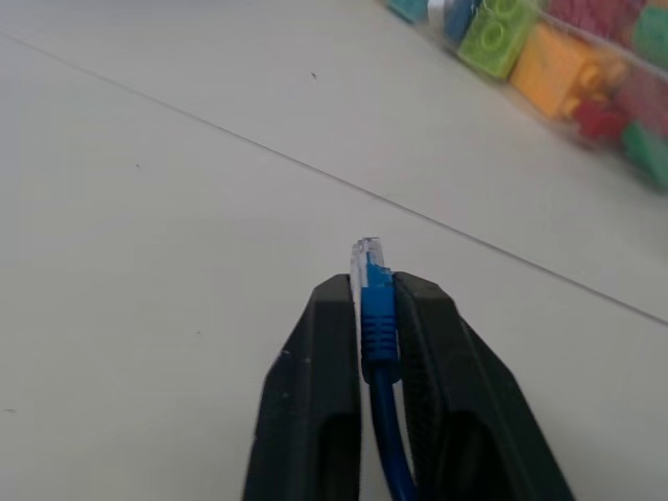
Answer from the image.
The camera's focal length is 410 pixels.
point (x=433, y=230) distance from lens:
0.18 m
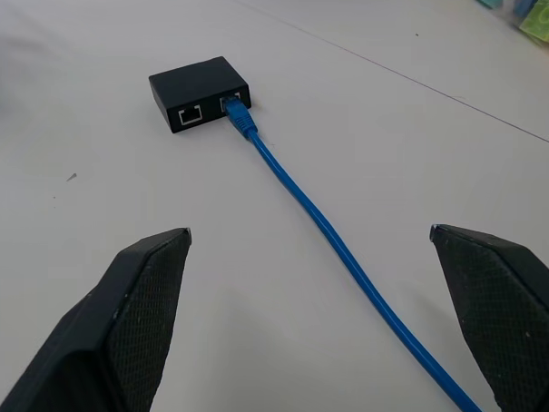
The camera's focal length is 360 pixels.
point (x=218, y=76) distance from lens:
0.24 m
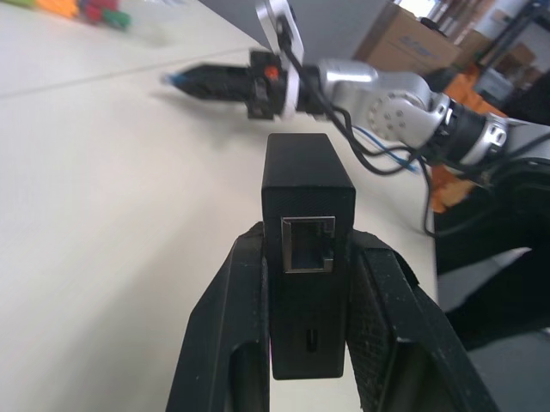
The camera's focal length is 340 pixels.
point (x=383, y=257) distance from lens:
0.08 m
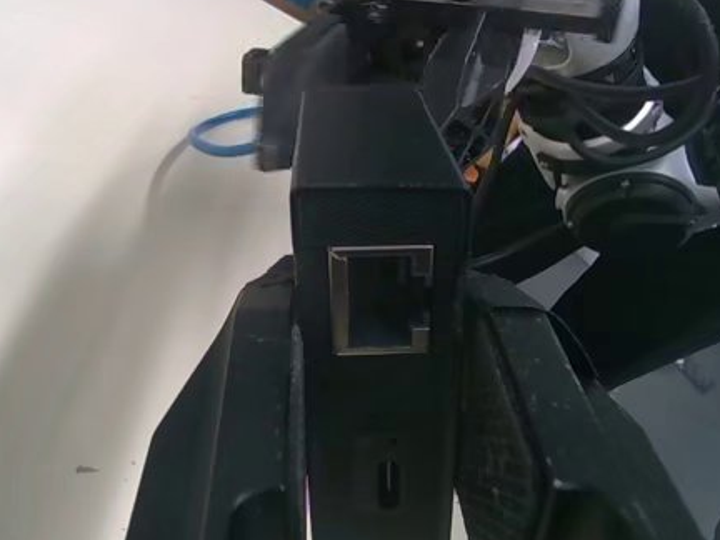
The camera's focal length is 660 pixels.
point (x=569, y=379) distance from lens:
0.07 m
